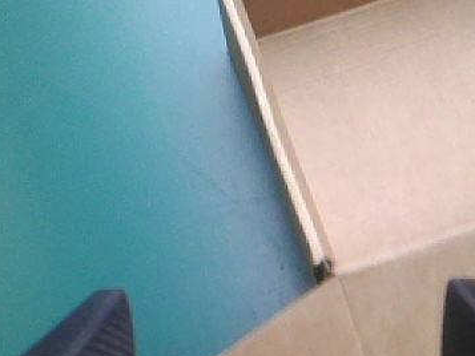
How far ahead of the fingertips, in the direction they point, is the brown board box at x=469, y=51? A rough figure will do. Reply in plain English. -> Depth-wise, along the approach, the brown board box lies in front of the fingers by 32 centimeters.
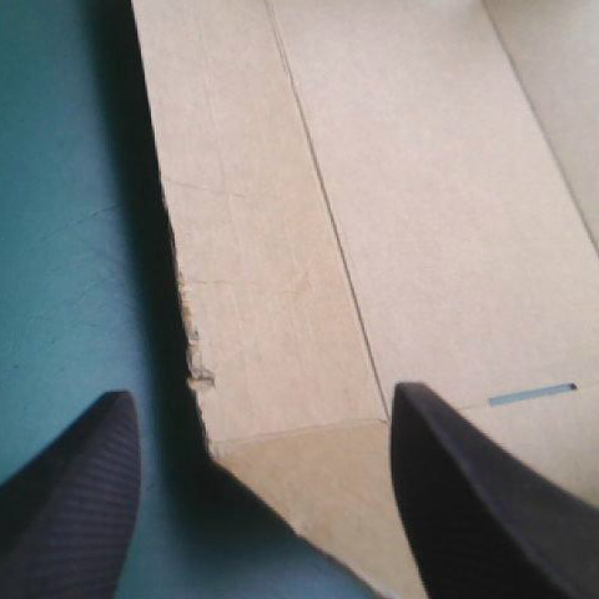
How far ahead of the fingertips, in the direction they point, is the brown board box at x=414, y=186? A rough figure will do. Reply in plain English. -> Depth-wise, along the approach, the brown board box lies in front of the fingers by 23 centimeters.
